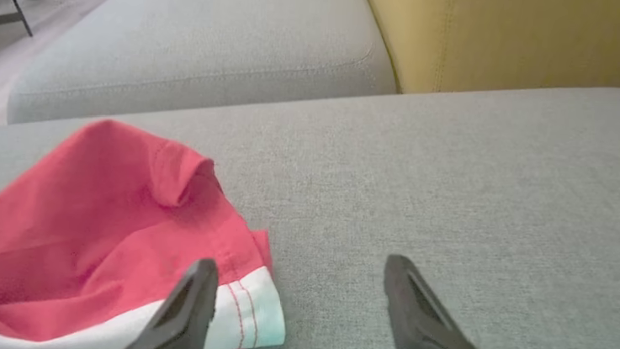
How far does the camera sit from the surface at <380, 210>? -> 0.237 metres.
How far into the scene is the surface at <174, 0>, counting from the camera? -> 0.735 metres.
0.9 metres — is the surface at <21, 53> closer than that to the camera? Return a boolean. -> False
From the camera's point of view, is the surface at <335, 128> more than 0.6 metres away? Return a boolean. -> False
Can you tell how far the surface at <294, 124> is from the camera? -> 0.340 metres.
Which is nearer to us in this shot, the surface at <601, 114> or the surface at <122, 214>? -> The surface at <122, 214>.
